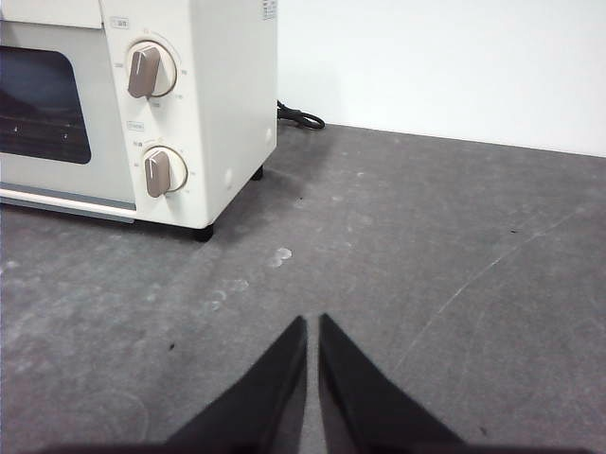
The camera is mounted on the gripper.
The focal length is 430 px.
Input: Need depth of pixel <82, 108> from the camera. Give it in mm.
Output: 325 millimetres.
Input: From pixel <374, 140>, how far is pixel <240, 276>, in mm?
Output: Roughly 394 millimetres.
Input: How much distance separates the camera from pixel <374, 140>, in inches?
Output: Somewhere near 26.2 inches.
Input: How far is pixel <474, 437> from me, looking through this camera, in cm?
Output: Approximately 23.7 centimetres.
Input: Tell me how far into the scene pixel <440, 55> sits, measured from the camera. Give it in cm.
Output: Close to 63.6 centimetres.
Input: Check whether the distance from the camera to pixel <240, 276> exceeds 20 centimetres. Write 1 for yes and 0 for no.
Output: 1
